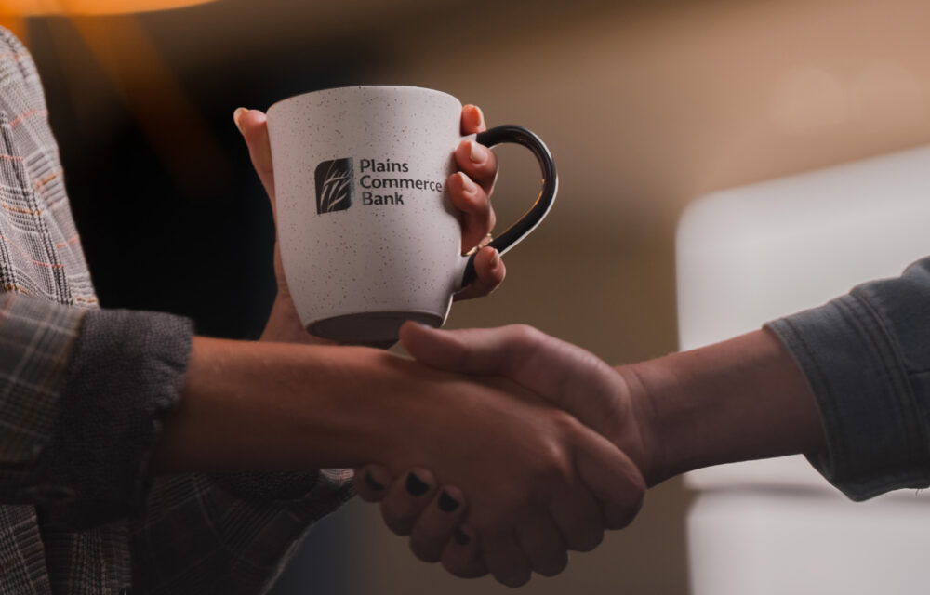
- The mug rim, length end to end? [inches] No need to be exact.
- 4 in.
